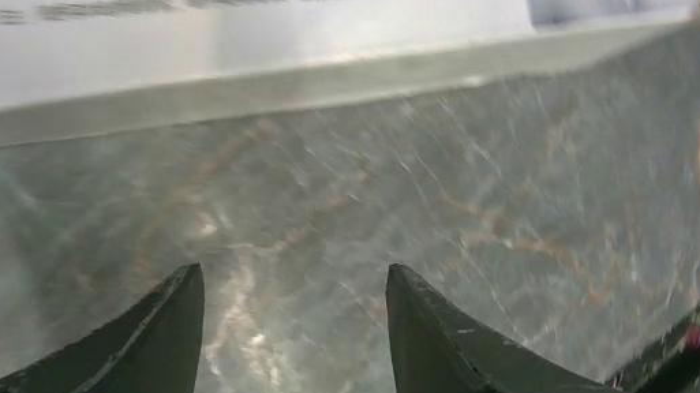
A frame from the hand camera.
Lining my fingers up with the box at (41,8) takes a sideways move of 0.053 metres to the left.
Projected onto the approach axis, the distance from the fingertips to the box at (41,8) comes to 0.031 metres.
